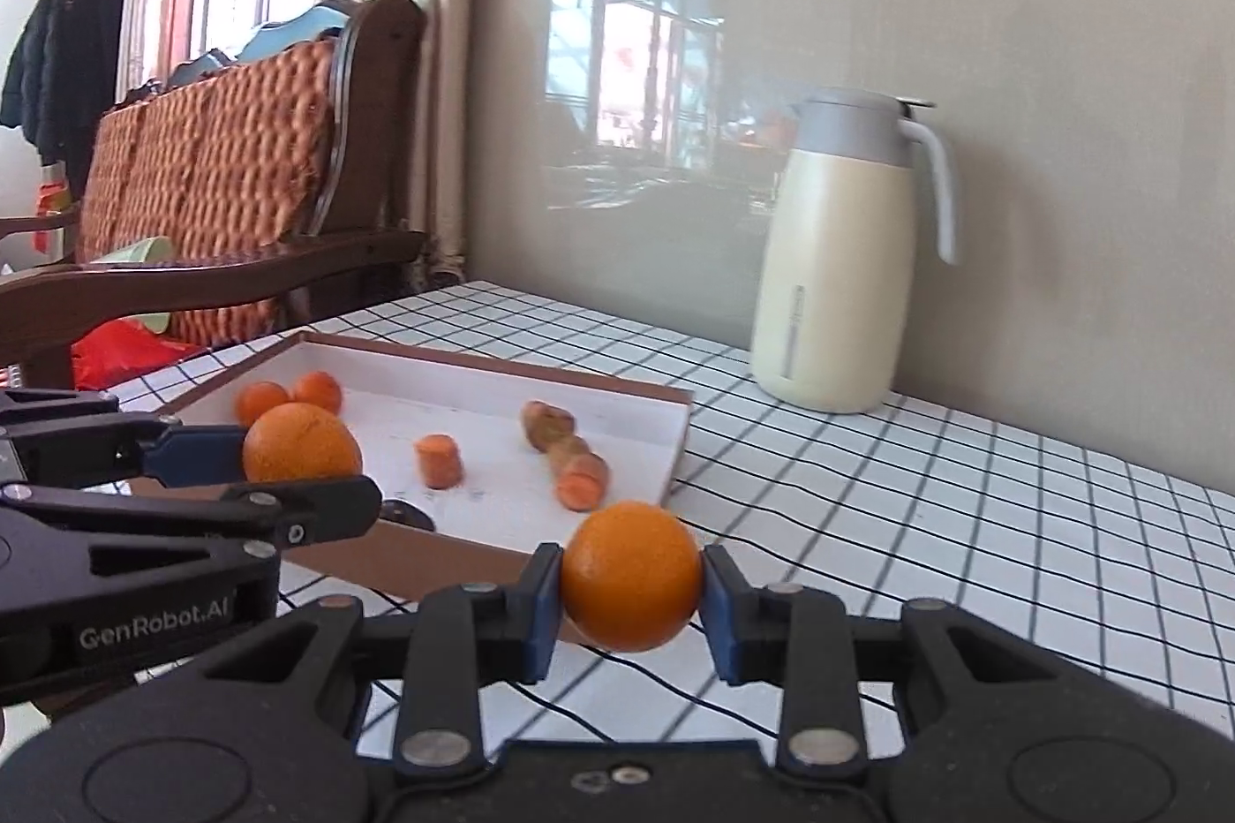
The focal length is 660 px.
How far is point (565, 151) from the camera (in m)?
0.787
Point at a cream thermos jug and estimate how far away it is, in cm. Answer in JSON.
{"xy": [832, 309], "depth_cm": 51.5}
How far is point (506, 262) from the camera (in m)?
0.890
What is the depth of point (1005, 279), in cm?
54.8
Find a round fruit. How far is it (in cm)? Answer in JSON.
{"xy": [630, 571], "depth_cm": 12.8}
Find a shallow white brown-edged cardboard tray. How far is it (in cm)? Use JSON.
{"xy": [400, 392], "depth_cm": 50.1}
